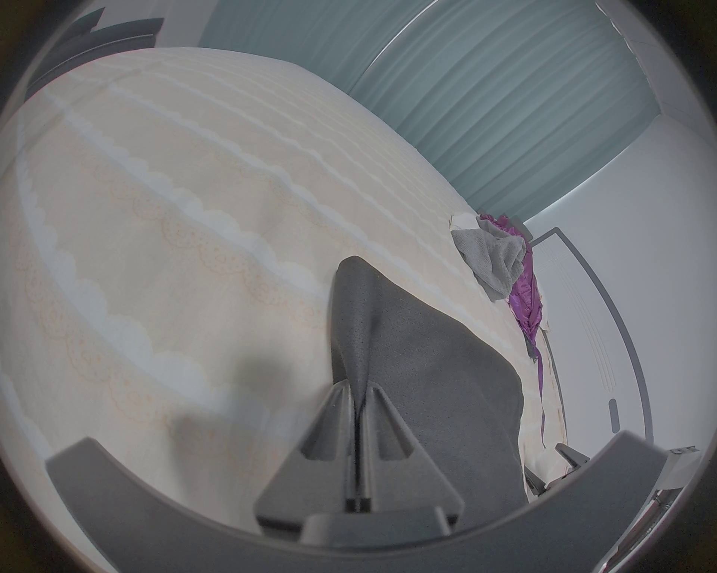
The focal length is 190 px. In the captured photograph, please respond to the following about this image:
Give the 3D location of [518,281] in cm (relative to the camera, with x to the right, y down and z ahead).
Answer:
(44.2, -1.8, 43.8)

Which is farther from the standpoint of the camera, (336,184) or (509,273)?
(509,273)

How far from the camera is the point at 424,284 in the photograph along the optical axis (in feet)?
0.652

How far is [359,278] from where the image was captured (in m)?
0.125

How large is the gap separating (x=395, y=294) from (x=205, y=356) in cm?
12.4

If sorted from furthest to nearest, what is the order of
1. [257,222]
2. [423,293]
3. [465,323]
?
1. [465,323]
2. [423,293]
3. [257,222]

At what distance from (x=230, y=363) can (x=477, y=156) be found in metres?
1.670

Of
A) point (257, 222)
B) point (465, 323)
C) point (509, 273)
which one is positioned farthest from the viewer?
point (509, 273)

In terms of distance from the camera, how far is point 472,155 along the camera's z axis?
108.5 cm

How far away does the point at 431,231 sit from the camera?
29.7 centimetres

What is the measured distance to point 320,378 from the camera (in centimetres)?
9.2

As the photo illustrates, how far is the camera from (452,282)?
252 millimetres

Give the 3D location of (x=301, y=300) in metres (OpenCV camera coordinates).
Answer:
(-0.032, 0.007, 0.106)

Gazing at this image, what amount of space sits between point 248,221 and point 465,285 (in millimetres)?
294

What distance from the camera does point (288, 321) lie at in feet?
0.316

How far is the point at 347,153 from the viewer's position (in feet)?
0.840

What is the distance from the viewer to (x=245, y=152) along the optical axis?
0.434ft

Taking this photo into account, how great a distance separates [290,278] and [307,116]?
1.055ft

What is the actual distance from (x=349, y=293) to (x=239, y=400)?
8.1cm

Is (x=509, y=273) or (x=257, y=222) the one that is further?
(x=509, y=273)

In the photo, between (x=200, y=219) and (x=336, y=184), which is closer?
(x=200, y=219)

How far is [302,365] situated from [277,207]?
10.7cm

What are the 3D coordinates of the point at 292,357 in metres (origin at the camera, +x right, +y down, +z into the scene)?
(-0.032, 0.034, 0.089)
